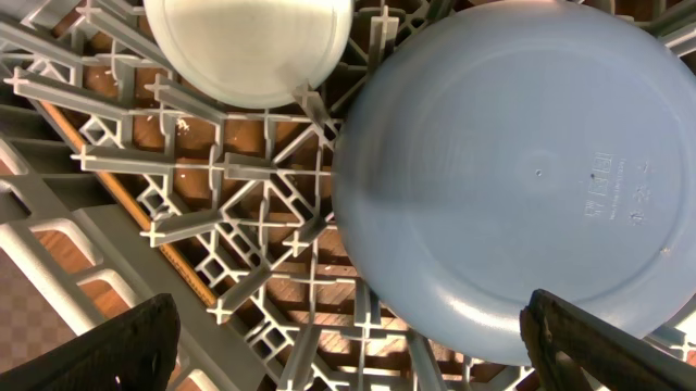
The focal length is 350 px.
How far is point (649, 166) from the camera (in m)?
0.15
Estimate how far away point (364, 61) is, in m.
0.24
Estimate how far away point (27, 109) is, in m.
0.25
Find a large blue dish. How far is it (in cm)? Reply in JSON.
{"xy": [522, 173], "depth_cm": 15.6}
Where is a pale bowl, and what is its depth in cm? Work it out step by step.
Pixel: (249, 49)
Endpoints: (164, 54), (342, 54)
Apparent span = 342 - 164 = 178 px
Physical span ≈ 8.9 cm
Depth = focal length · physical span / apparent span = 350 · 8.9 / 178 = 17.5 cm
